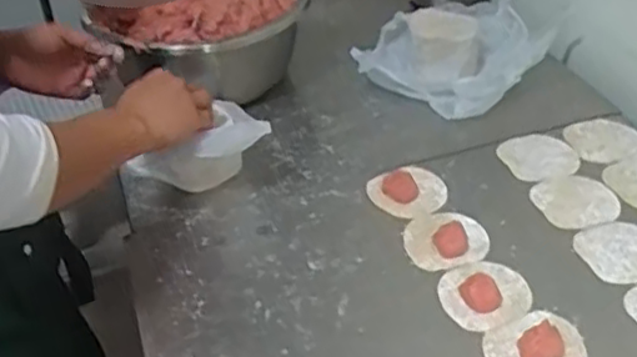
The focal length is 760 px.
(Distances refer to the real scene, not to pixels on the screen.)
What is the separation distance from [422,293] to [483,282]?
5.6cm

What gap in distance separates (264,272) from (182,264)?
0.08m

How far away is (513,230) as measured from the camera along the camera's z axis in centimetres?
76.5

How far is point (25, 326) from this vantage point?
71.3 cm

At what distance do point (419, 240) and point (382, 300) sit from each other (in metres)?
0.08

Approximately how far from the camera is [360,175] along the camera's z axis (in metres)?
0.84

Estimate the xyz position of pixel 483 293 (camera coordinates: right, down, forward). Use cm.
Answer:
(14.9, 10.4, 69.0)

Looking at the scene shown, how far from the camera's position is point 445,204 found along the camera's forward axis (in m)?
0.80

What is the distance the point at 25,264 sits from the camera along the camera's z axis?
0.70m

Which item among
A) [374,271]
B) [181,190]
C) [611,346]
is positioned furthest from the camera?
[181,190]

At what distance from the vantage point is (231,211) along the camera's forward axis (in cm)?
81.1

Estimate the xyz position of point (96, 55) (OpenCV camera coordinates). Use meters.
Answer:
(-0.239, -0.133, 0.813)

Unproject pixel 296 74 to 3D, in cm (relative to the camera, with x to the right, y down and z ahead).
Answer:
(-3.4, -16.4, 118.9)

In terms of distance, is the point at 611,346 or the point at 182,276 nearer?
the point at 611,346

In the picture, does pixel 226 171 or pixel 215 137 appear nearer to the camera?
pixel 215 137

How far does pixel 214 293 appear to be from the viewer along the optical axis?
0.72 m

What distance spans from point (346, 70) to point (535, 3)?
27.0 centimetres

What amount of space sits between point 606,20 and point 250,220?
0.54 m

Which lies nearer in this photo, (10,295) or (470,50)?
(10,295)

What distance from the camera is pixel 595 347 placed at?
25.73 inches

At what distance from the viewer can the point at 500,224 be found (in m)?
0.78

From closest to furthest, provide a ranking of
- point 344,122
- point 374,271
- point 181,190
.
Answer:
1. point 374,271
2. point 181,190
3. point 344,122

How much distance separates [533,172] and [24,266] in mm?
535
